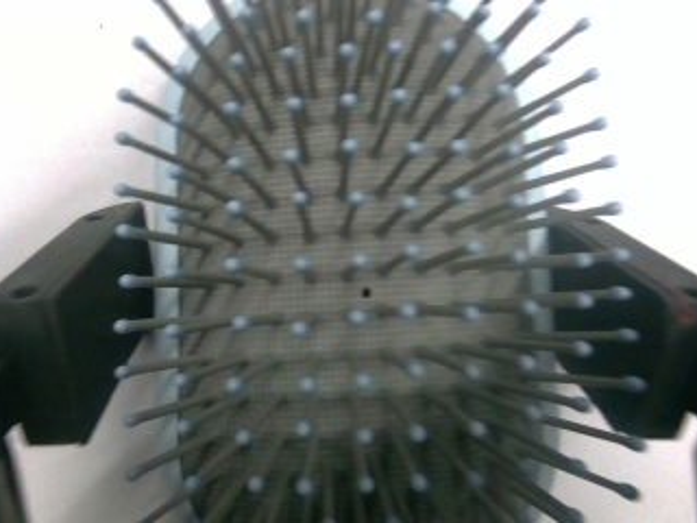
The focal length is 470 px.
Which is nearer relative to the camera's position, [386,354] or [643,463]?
[386,354]

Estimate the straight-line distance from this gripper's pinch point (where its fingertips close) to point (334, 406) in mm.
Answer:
37

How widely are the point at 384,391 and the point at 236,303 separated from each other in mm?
33

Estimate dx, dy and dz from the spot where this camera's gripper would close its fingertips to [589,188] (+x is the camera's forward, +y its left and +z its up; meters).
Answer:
(0.015, -0.063, 0.014)

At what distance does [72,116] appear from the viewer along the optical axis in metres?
0.104

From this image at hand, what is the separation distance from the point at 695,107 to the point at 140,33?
0.457 ft

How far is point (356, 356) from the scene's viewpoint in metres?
0.090

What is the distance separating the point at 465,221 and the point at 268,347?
0.145ft

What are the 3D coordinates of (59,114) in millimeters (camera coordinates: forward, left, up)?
(104, 67, 34)

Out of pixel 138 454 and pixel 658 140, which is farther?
pixel 658 140

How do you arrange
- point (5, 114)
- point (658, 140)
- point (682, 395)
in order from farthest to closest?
1. point (658, 140)
2. point (5, 114)
3. point (682, 395)

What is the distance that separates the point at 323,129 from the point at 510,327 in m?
0.053

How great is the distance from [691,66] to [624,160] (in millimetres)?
31

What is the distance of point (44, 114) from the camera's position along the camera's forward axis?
10.3 centimetres

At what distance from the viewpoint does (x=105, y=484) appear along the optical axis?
0.098m

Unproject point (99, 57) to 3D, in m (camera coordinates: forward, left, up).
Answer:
(0.106, 0.058, 0.047)

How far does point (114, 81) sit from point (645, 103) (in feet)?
0.431

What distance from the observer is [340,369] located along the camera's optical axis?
0.089 m

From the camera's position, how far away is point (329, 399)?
0.089 metres

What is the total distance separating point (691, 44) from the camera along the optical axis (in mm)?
128

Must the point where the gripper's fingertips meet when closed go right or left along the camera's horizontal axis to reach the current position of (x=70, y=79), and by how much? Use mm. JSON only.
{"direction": "left", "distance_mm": 61}

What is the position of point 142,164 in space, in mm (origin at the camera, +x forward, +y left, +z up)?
(101, 45, 21)

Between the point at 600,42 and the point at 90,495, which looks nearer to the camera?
the point at 90,495

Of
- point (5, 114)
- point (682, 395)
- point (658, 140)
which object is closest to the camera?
point (682, 395)

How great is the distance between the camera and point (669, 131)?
12.5cm

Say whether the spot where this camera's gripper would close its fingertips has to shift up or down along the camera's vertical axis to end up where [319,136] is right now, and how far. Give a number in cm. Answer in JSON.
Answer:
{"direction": "up", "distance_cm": 1.9}

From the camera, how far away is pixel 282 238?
9.0cm
